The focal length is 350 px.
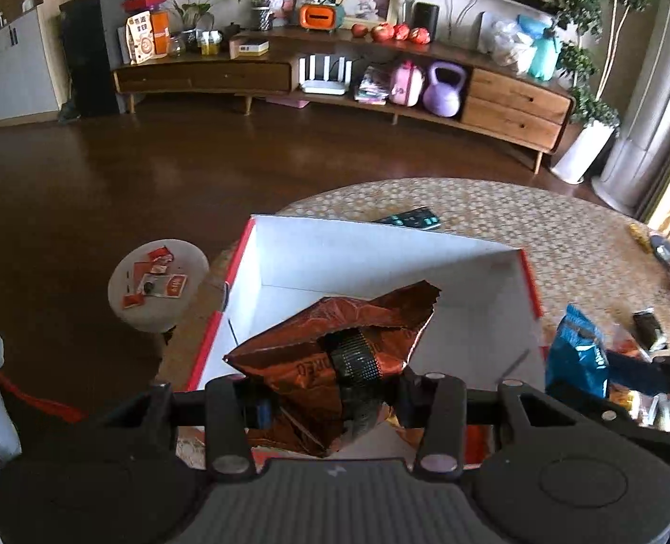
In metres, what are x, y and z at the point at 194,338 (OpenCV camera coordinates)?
(-0.149, 0.070, 0.352)

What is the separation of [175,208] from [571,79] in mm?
1956

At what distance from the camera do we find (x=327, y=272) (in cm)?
37.7

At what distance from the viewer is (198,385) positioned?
22.3 centimetres

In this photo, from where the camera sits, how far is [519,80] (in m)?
1.249

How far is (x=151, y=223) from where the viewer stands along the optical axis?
1222mm

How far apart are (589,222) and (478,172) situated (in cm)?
106.1

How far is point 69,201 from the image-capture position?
4.283 feet

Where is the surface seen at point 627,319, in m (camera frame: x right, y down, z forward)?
(0.448, 0.071, 0.403)

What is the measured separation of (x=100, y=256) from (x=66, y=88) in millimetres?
1839

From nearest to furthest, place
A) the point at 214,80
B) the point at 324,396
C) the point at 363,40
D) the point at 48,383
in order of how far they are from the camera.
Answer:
1. the point at 324,396
2. the point at 48,383
3. the point at 363,40
4. the point at 214,80

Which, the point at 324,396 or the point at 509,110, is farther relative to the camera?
the point at 509,110

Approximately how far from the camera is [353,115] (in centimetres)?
179.4

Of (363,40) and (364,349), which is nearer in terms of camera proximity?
(364,349)

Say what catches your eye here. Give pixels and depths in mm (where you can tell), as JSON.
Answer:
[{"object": "brown foil snack bag", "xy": [301, 362], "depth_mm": 106}, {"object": "small white stool", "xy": [159, 282], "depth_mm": 774}, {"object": "remote", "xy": [408, 219]}]

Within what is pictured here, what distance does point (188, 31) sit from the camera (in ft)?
5.103

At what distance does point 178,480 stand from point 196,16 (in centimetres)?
230.3

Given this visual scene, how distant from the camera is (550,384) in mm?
159
